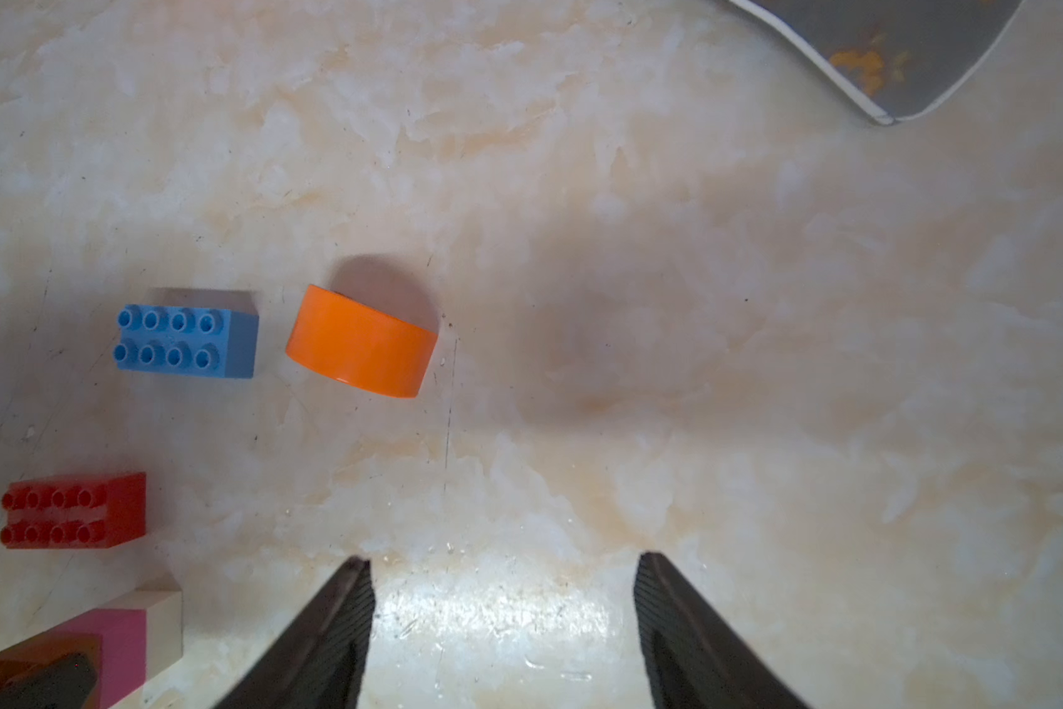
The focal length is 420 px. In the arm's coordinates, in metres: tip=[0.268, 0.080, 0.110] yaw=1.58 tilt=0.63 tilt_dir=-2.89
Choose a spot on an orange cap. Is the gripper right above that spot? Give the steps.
Orange cap: at (371, 351)
Going straight down, the gripper lands at: (539, 502)
Error right in the image ≈ -0.069 m
Error up in the image ≈ 0.063 m
Image right, in the arm's axes = (cos(yaw), sin(yaw)) = (cos(1.58), sin(1.58)) = (-0.009, 1.000)
Image up, in the arm's axes = (-sin(yaw), cos(yaw)) = (-1.000, -0.009)
Move = error right × image right + error up × image up = -0.069 × (-0.009, 1.000) + 0.063 × (-1.000, -0.009) = (-0.062, -0.070) m
Target = tip + move = (0.268, 0.080) + (-0.062, -0.070) = (0.206, 0.010) m
Length of the move = √((-0.062)² + (-0.070)²) = 0.094 m
Lined up (within 0.02 m)? 0.094 ≥ 0.02, so no
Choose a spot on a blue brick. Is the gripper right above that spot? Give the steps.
Blue brick: at (171, 340)
Going straight down, the gripper lands at: (539, 502)
Error right in the image ≈ -0.184 m
Error up in the image ≈ 0.071 m
Image right, in the arm's axes = (cos(yaw), sin(yaw)) = (cos(1.58), sin(1.58)) = (-0.009, 1.000)
Image up, in the arm's axes = (-sin(yaw), cos(yaw)) = (-1.000, -0.009)
Move = error right × image right + error up × image up = -0.184 × (-0.009, 1.000) + 0.071 × (-1.000, -0.009) = (-0.069, -0.185) m
Target = tip + move = (0.268, 0.080) + (-0.069, -0.185) = (0.199, -0.105) m
Length of the move = √((-0.069)² + (-0.185)²) = 0.197 m
Lined up (within 0.02 m)? 0.197 ≥ 0.02, so no
